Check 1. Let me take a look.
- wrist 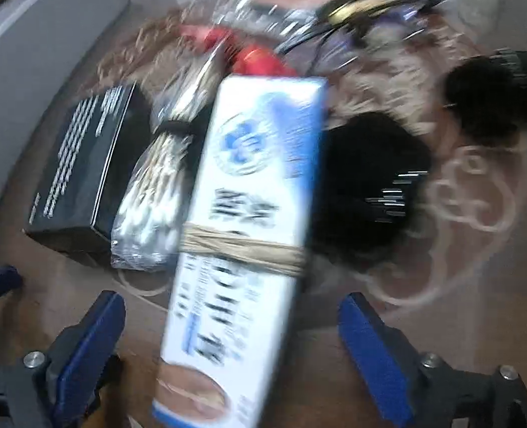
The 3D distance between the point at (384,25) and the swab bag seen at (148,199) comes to 22.2 cm.
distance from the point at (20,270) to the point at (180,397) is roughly 16.1 cm
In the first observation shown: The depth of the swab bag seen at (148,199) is 13.0 cm.
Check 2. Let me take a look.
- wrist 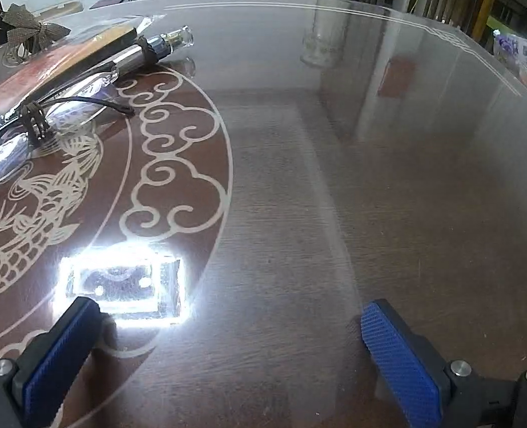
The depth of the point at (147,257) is 12.3 cm.
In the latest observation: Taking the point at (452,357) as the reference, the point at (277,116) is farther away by 8.0 cm.
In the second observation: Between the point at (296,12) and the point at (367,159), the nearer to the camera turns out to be the point at (367,159).
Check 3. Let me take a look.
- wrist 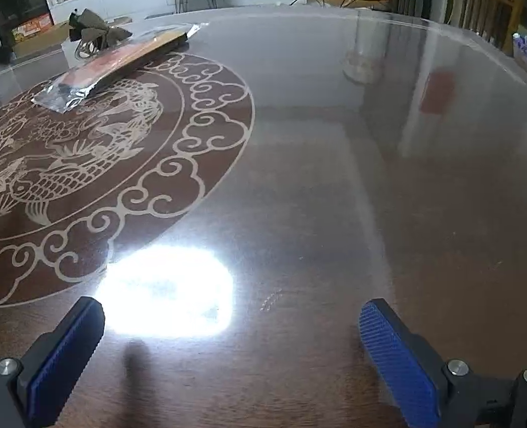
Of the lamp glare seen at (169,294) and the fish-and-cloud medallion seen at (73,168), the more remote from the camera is the fish-and-cloud medallion.
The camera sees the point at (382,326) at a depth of 9.6 cm.
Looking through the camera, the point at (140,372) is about 10.9 cm away.
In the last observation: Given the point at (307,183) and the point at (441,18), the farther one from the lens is the point at (441,18).
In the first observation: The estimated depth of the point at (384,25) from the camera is 20.3 cm.
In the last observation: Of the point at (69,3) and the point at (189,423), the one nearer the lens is the point at (189,423).
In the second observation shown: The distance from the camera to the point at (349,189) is 15.6 cm.
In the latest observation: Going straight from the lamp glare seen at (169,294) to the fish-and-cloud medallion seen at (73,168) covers 13.0 cm.
